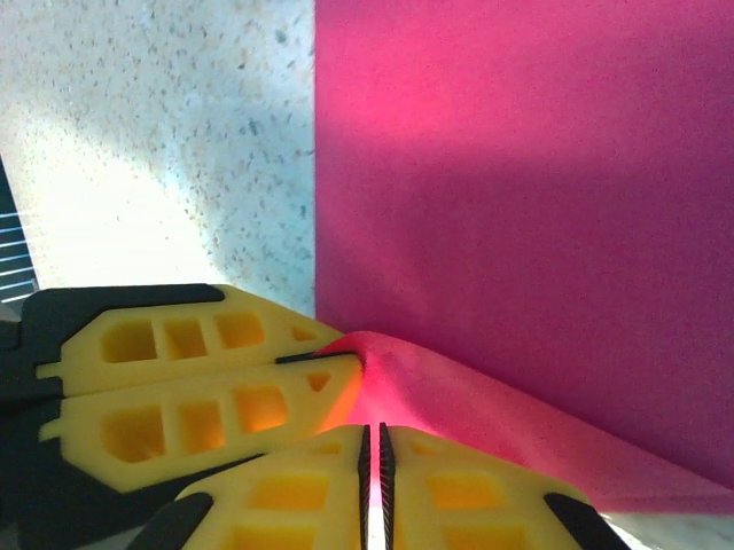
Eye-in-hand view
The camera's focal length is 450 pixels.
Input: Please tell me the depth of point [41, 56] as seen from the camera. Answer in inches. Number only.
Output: 10.4
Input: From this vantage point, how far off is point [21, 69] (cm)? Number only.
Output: 31.1
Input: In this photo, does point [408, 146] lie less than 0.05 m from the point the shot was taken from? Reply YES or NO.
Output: NO
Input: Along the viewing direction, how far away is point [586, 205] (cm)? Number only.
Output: 6.8
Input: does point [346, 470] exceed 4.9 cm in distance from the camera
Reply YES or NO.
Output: YES
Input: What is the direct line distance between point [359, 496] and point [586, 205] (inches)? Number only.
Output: 2.1
